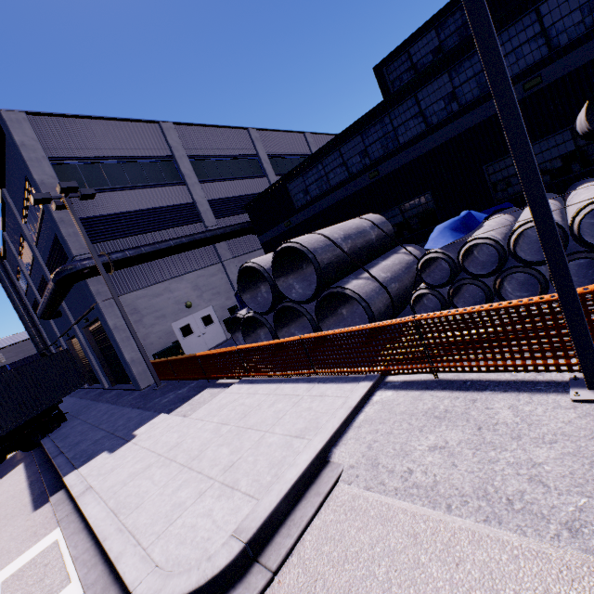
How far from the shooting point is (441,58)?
10.7 m

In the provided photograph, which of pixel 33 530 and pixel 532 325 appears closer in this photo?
pixel 532 325

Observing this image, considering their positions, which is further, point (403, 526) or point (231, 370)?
point (231, 370)

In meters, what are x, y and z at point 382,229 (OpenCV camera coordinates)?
(3.36, -2.63, 11.61)

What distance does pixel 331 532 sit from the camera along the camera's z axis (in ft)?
11.8

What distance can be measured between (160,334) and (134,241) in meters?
5.58

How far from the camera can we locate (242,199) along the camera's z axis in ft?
77.3

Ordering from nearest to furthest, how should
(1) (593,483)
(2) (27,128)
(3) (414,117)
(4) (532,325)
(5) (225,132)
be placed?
1. (1) (593,483)
2. (4) (532,325)
3. (3) (414,117)
4. (2) (27,128)
5. (5) (225,132)

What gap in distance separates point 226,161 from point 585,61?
20582mm

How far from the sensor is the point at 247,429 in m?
6.41

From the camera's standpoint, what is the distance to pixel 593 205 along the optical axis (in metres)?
5.76

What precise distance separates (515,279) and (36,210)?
23626mm

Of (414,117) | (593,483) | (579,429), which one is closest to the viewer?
(593,483)

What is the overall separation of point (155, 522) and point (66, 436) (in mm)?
10768

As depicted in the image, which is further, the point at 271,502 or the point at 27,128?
the point at 27,128

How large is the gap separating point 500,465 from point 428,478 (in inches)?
32.2

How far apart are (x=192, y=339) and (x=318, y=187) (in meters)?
11.8

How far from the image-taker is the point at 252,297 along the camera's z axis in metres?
11.7

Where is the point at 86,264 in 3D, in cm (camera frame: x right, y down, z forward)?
(-998, -152, 1410)

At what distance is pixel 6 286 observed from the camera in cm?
2992

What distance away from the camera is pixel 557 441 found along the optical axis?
11.1ft

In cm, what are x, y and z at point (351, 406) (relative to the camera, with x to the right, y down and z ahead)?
(102, 204, 555)

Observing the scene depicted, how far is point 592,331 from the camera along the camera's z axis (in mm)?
3959
